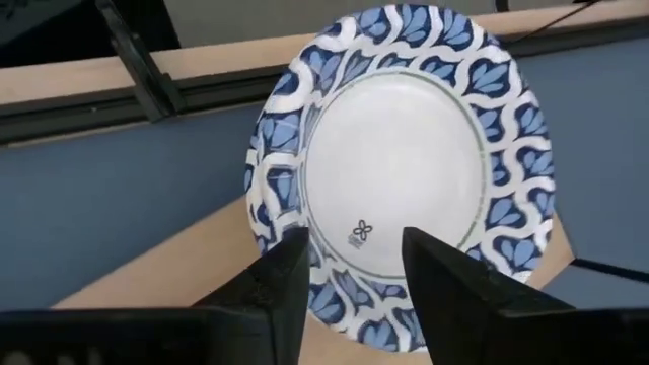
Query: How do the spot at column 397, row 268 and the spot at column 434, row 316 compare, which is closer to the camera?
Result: the spot at column 434, row 316
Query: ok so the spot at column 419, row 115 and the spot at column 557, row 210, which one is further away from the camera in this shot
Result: the spot at column 557, row 210
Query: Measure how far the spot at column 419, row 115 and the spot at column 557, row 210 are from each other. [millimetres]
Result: approx. 239 millimetres
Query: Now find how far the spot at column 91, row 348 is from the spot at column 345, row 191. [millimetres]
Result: approx. 145 millimetres
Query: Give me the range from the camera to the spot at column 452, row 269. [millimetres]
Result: approx. 74 millimetres
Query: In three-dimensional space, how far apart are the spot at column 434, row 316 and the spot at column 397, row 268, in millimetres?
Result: approx. 101 millimetres
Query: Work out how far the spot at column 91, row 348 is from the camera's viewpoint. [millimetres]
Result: approx. 35 millimetres
